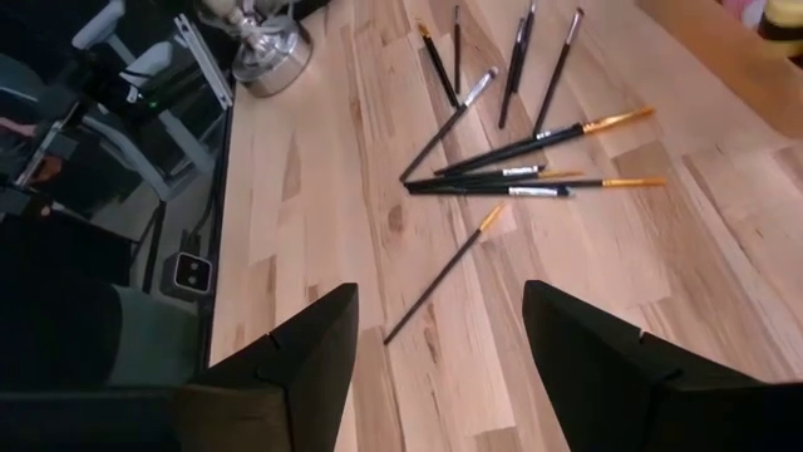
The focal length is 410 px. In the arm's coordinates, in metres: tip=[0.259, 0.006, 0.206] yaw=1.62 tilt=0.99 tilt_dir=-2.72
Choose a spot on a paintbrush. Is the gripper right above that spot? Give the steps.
Paintbrush: at (492, 217)
Going straight down, the gripper lands at: (581, 395)
Gap right in the image ≈ -0.044 m
Gap up in the image ≈ 0.147 m
Image right, in the arm's axes = (cos(yaw), sin(yaw)) = (cos(1.62), sin(1.62)) = (-0.049, 0.999)
Image up, in the arm's axes = (-sin(yaw), cos(yaw)) = (-0.999, -0.049)
Move = gap right × image right + gap up × image up = -0.044 × (-0.049, 0.999) + 0.147 × (-0.999, -0.049) = (-0.145, -0.051) m
Target = tip + move = (0.259, 0.006) + (-0.145, -0.051) = (0.114, -0.045) m
Distance to move = √((-0.145)² + (-0.051)²) = 0.154 m
Lined up (within 0.02 m)? 0.154 ≥ 0.02, so no
